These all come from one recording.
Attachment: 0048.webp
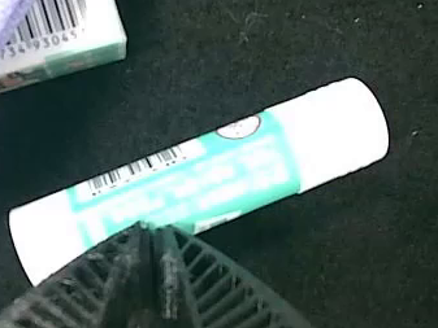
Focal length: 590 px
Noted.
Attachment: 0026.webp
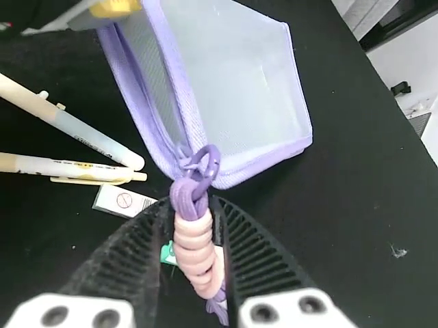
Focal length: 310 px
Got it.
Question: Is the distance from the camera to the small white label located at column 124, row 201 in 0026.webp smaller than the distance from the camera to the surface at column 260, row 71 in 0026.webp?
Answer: yep

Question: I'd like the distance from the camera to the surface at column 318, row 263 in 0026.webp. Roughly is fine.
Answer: roughly 27 cm

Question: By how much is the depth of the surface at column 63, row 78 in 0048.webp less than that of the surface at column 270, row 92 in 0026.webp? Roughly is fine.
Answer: 13 cm

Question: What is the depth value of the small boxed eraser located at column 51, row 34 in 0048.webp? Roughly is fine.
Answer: roughly 14 cm

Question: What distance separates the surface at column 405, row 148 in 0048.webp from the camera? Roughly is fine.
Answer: roughly 17 cm

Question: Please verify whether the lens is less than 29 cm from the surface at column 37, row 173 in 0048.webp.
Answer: yep

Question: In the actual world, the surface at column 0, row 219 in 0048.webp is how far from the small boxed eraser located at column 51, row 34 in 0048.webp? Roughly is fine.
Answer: roughly 5 cm

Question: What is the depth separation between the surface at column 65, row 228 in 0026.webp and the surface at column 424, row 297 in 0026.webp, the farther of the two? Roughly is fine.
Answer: roughly 13 cm

